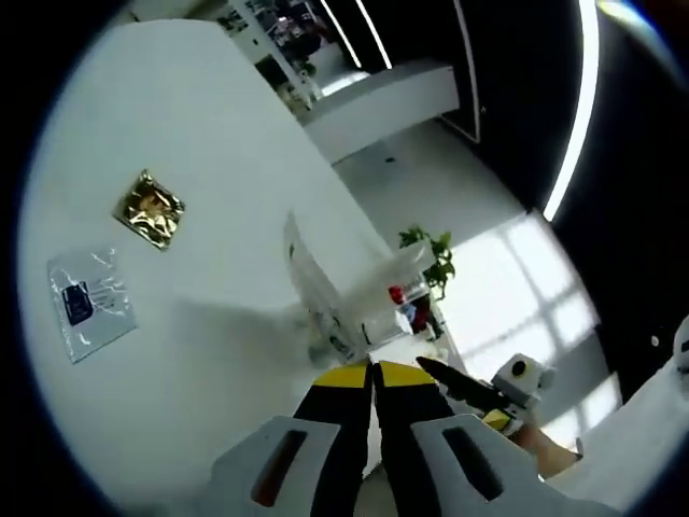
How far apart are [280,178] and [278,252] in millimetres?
211

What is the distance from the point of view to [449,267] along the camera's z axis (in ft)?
3.582

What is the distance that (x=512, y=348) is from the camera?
1.905 meters

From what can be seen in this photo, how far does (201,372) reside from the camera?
0.121m

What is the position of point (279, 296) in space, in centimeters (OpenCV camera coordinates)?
(-10.7, 3.8, 26.3)

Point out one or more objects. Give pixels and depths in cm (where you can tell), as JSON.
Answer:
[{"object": "white table", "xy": [214, 140], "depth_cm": 24.4}, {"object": "gold foil sachet", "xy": [150, 207]}, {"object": "potted plant", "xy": [440, 271], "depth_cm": 106.7}, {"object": "red-collared bottle", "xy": [398, 302], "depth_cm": 28.6}]

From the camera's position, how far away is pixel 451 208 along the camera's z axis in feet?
8.570

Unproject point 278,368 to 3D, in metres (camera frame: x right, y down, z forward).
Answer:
(-0.089, 0.104, 0.200)

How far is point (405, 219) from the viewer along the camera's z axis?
2.750 m

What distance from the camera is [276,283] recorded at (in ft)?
0.891

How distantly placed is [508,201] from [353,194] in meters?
2.108

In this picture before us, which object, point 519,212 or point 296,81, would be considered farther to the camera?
point 519,212

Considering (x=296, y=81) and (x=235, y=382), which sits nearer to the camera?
(x=235, y=382)

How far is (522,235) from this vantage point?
7.311ft

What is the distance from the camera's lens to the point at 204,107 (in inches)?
8.99

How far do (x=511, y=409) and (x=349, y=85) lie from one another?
3274mm

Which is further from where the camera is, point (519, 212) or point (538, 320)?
point (519, 212)

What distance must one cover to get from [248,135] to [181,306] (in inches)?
14.84
